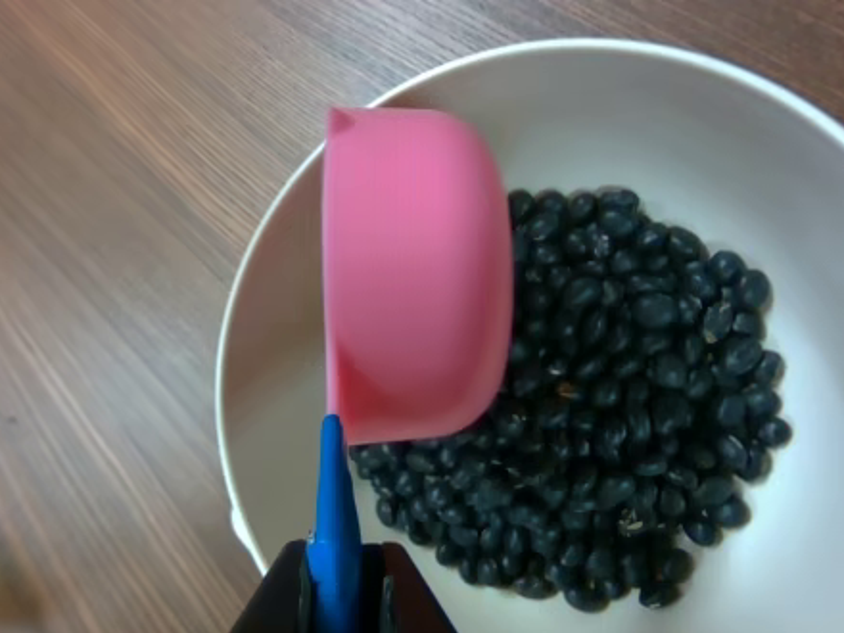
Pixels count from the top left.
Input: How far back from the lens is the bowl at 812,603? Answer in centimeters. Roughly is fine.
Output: 14 centimeters
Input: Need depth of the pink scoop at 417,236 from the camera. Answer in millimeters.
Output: 104 millimeters
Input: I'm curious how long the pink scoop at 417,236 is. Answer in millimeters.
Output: 63 millimeters
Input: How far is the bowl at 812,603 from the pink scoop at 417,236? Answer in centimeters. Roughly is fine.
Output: 13 centimeters
